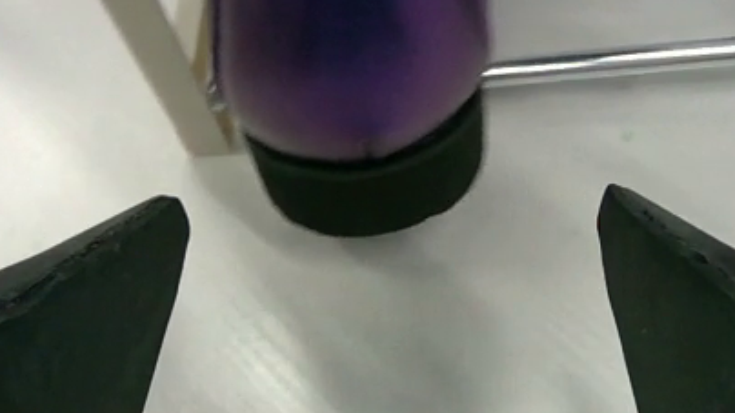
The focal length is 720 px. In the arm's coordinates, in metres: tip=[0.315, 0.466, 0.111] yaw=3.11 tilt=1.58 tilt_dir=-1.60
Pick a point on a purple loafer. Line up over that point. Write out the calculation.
Purple loafer: at (350, 22)
Spot straight below the gripper: (416, 355)
Gap right in the image ≈ -0.007 m
Gap up in the image ≈ 0.033 m
Image right, in the arm's axes = (cos(yaw), sin(yaw)) = (cos(3.11), sin(3.11)) = (-1.000, 0.032)
Image up, in the arm's axes = (-sin(yaw), cos(yaw)) = (-0.032, -1.000)
Move = gap right * image right + gap up * image up = -0.007 * (-1.000, 0.032) + 0.033 * (-0.032, -1.000) = (0.006, -0.033) m
Target = tip + move = (0.315, 0.466) + (0.006, -0.033) = (0.321, 0.433) m
Length of the move = sqrt(0.006^2 + (-0.033)^2) = 0.034 m
Lined up before the move (within 0.02 m)? 0.034 >= 0.02, so no
